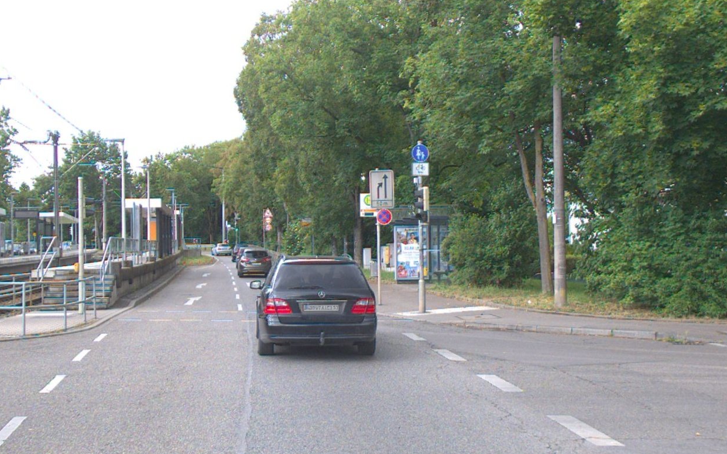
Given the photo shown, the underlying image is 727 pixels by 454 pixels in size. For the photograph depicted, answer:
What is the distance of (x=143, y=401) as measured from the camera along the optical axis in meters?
9.50

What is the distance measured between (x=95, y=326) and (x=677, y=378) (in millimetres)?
11484

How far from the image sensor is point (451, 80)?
26597 millimetres

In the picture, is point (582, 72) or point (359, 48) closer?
point (582, 72)

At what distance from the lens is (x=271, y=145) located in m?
48.7

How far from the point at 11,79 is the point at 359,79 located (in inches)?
645

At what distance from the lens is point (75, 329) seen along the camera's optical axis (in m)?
17.8

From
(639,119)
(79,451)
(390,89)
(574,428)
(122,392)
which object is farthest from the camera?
(390,89)

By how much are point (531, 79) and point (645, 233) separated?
4720 millimetres

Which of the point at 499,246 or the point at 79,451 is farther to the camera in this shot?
the point at 499,246

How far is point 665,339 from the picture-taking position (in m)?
17.5

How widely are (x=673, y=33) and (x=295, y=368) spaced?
957cm

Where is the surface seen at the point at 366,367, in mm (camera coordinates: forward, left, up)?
(12637, -33, -1793)

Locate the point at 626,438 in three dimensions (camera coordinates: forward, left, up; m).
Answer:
(7.97, -2.19, -1.69)

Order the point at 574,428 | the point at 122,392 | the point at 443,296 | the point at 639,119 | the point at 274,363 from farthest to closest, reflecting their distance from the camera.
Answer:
the point at 443,296 → the point at 639,119 → the point at 274,363 → the point at 122,392 → the point at 574,428

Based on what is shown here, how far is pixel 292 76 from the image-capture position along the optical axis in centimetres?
4050

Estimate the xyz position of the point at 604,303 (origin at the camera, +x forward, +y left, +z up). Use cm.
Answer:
(2316, -581, -176)

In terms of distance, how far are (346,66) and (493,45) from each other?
67.9ft

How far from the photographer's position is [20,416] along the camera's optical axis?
848 cm

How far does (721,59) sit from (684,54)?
799mm

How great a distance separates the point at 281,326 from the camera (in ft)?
42.8

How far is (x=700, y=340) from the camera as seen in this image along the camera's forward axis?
17345 mm

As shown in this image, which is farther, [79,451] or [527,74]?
[527,74]
